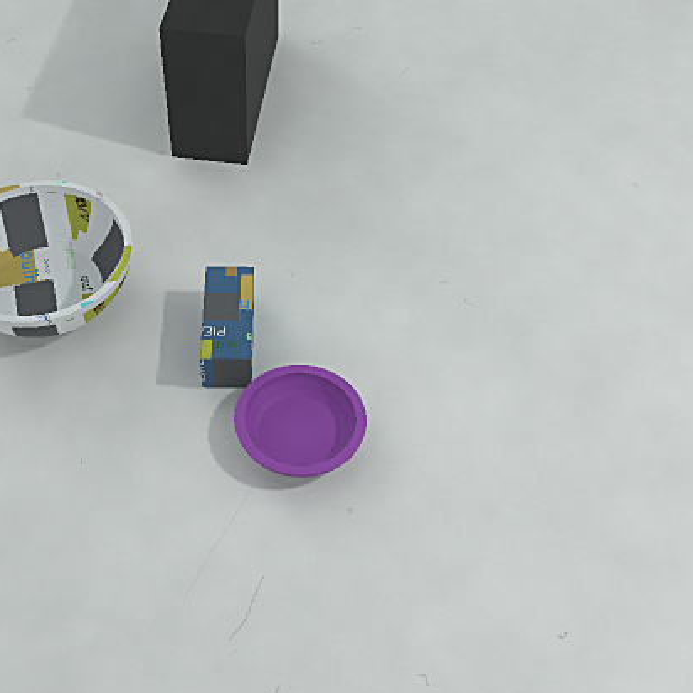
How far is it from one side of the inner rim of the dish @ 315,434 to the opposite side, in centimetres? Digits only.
5.2
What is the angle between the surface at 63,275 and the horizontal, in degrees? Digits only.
0
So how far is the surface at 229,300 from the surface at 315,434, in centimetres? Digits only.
8.0
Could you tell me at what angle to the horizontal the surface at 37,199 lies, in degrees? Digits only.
74
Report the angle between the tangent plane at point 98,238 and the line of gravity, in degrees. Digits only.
33
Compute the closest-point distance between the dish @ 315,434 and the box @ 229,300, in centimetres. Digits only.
0.4
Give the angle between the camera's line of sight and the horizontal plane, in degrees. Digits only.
52
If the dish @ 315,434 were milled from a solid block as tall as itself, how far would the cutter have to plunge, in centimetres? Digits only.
1.0
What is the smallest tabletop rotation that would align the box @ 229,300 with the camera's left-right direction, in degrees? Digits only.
88
